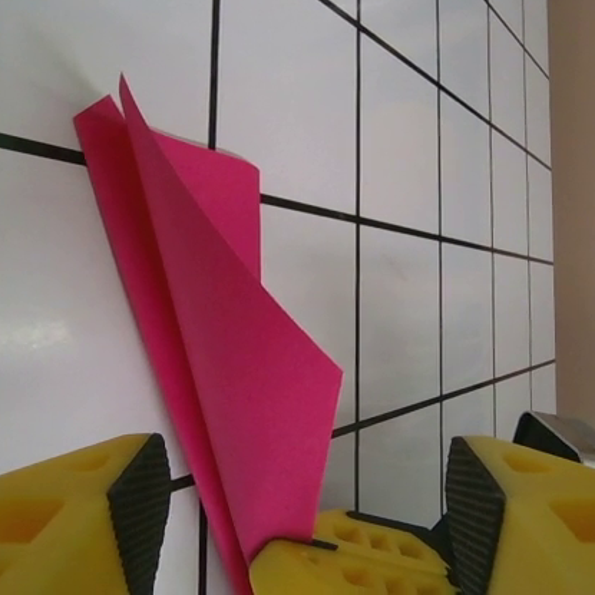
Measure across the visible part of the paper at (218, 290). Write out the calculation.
Actual size ≈ 13.9 cm
Edge pixels: (163, 135), (307, 540)
Apparent size = √((307 - 163)² + (540 - 135)²) = 430 px
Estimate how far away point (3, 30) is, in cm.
14.5
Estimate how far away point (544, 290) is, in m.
0.559
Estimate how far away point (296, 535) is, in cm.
18.1
